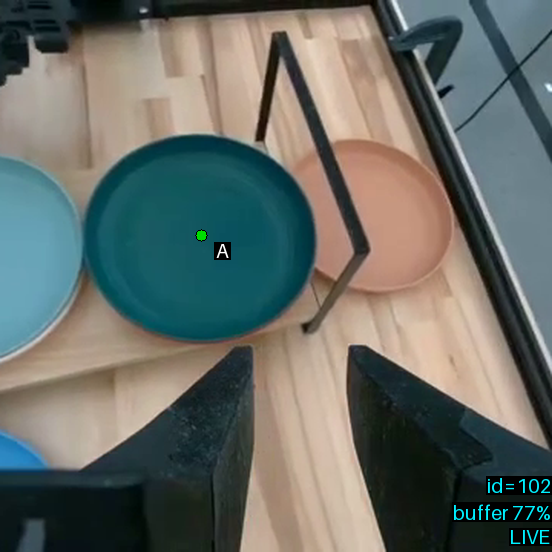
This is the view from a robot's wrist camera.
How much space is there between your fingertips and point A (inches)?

~13.0 inches

